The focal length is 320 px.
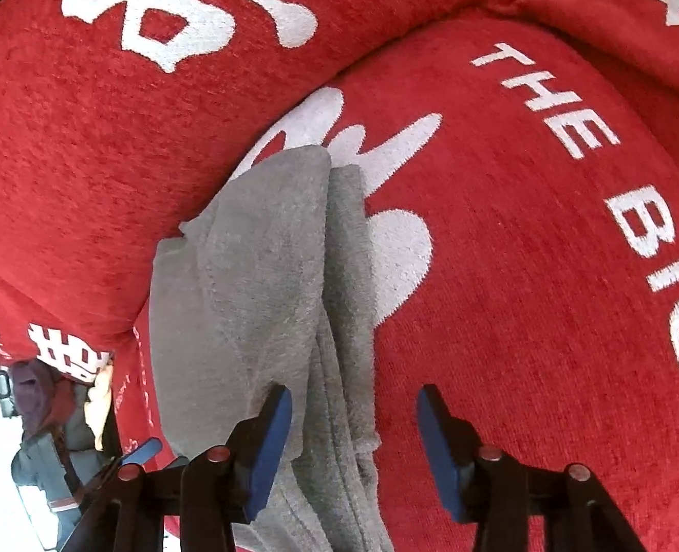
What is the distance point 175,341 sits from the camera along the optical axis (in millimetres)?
221

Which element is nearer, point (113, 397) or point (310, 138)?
point (310, 138)

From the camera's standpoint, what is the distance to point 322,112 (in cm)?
21.7

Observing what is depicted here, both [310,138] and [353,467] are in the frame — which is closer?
[353,467]

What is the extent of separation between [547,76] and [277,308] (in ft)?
0.649

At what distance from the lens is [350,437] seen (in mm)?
135

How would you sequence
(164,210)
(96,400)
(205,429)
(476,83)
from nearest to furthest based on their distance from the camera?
(476,83), (205,429), (164,210), (96,400)

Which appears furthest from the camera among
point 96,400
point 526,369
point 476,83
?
point 96,400

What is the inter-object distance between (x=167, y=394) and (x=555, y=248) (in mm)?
274

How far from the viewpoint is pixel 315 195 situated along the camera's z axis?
0.151 meters

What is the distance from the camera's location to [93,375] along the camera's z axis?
0.658 meters

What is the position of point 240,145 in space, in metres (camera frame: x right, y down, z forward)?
(-0.084, -0.112, 0.244)

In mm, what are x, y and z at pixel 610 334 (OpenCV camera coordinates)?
(109, 20, 92)

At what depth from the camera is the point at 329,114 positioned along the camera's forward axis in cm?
21.3

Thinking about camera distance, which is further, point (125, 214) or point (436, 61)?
point (125, 214)

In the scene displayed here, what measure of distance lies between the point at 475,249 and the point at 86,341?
0.748 meters

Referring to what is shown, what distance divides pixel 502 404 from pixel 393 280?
0.261 ft

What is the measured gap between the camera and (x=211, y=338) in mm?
193

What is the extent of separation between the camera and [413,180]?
161 millimetres

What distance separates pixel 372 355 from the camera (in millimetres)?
155

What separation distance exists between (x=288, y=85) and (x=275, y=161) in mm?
74

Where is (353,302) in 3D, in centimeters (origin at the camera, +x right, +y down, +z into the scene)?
(0.7, 1.4, 16.0)

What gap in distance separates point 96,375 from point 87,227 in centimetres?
69.3
